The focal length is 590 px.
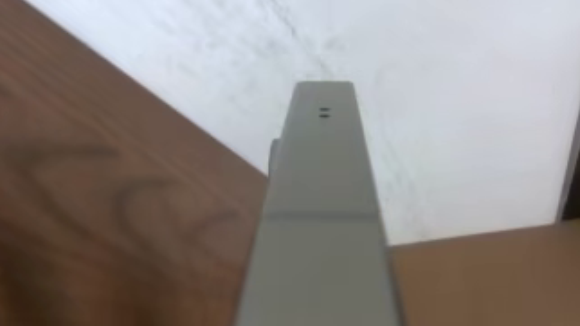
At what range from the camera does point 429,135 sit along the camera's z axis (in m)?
0.640

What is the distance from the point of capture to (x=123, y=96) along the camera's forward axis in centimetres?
47.4

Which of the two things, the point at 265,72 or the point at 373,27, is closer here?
the point at 373,27

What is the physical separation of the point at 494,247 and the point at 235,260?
0.662 m

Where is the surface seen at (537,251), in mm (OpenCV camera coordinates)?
(460, 164, 1057)

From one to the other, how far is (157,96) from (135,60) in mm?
63

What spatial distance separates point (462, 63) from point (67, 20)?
1.009 ft

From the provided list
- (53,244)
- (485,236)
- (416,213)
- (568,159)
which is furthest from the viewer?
(485,236)

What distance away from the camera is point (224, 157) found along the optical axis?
0.632 meters

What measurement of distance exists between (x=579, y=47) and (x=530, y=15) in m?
0.076

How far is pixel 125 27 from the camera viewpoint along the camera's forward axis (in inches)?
16.69

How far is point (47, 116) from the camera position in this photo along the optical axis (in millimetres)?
388

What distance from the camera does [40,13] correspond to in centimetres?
39.9

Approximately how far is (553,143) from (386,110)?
0.799 ft

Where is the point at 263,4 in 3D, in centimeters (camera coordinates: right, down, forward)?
(-1.7, -10.8, 40.5)

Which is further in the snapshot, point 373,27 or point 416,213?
point 416,213

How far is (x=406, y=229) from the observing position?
1.053m

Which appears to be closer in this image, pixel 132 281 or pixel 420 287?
pixel 132 281

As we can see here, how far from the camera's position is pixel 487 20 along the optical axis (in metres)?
0.429

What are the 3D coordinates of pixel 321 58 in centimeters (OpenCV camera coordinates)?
(2.6, -8.4, 47.5)

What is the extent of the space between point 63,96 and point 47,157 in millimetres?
49

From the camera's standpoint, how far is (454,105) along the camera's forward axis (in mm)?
567

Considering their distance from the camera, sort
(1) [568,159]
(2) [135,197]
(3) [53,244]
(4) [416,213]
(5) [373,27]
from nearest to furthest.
(3) [53,244]
(5) [373,27]
(2) [135,197]
(1) [568,159]
(4) [416,213]
